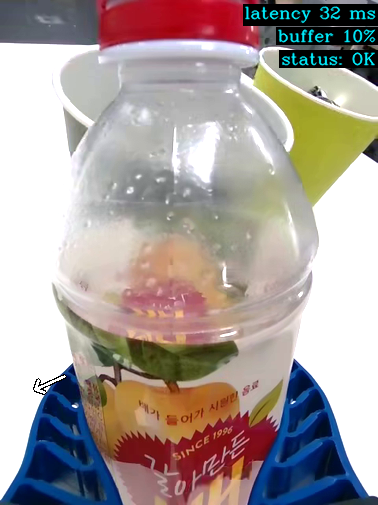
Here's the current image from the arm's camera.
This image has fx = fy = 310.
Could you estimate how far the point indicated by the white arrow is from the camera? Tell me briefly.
The point indicated by the white arrow appears at a camera distance of 0.299 meters.
